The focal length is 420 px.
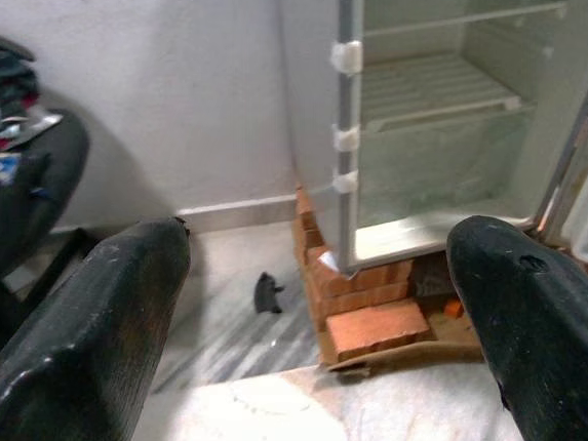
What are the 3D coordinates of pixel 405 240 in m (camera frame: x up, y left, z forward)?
(-0.041, -0.228, 0.854)

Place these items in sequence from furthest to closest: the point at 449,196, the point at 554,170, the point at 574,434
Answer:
the point at 449,196
the point at 554,170
the point at 574,434

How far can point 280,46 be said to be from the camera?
95.6 cm

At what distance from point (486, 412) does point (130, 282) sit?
93.2 centimetres

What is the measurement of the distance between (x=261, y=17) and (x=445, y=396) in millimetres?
897

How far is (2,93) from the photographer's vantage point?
774 mm

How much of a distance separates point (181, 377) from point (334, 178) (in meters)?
0.565

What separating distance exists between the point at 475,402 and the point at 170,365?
2.139 ft

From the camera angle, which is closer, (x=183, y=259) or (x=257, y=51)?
(x=183, y=259)

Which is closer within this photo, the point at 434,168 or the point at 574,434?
the point at 574,434

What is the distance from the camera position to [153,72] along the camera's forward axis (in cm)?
95.5

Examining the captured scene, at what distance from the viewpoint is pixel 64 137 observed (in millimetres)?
825

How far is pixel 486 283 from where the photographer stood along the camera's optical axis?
8.3 cm

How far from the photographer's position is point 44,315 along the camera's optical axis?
0.200 feet

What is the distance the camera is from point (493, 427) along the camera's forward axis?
800 millimetres

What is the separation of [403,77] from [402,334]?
1.767ft

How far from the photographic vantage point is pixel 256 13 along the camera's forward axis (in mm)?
909

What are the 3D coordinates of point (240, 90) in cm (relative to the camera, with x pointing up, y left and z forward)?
(31.6, 13.0, 100.9)

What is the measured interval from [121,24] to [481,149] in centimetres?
80.1

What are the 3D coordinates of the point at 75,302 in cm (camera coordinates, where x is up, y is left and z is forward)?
(-1.2, 3.3, 6.3)

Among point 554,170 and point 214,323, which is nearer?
point 554,170

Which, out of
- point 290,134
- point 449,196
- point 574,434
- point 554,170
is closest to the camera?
point 574,434

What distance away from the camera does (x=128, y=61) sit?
933mm
